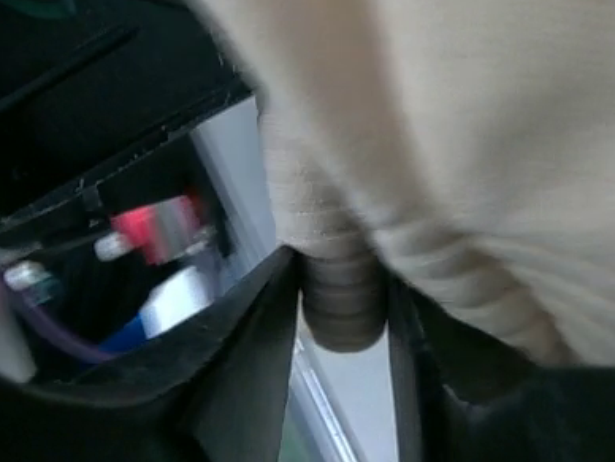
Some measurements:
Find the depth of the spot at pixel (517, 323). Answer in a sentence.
The distance between the lens and the spot at pixel (517, 323) is 120 mm.

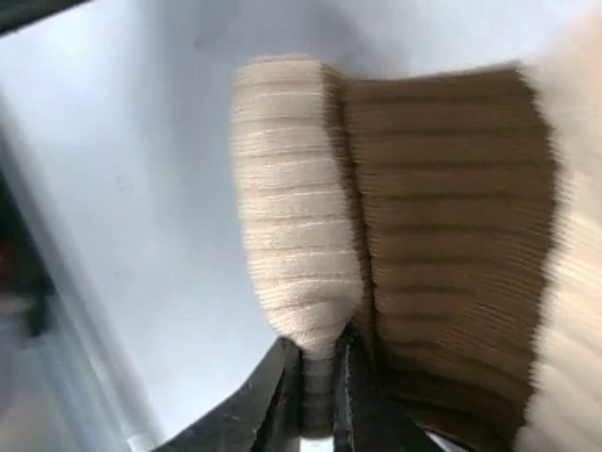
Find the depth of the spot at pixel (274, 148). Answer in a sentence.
The distance between the lens and the spot at pixel (274, 148) is 134 mm.

